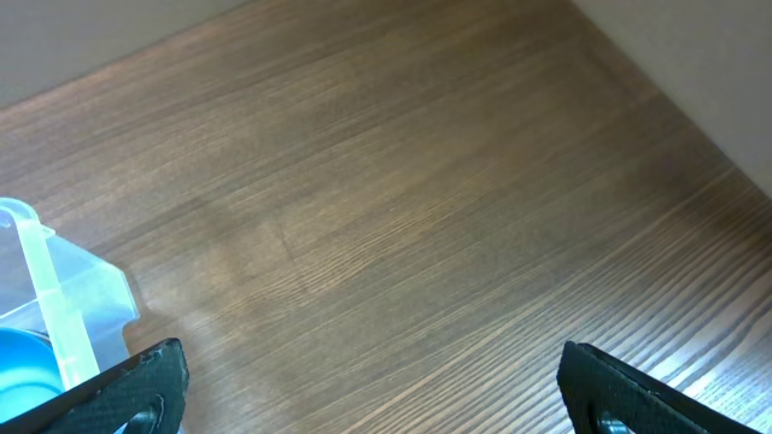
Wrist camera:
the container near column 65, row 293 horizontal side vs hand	left
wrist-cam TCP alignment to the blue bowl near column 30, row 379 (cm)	left: 29.2 and down: 18.5
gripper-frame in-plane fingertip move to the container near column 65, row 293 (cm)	left: 22.2 and down: 9.1
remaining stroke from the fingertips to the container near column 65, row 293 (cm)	15.0
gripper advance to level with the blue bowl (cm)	16.2
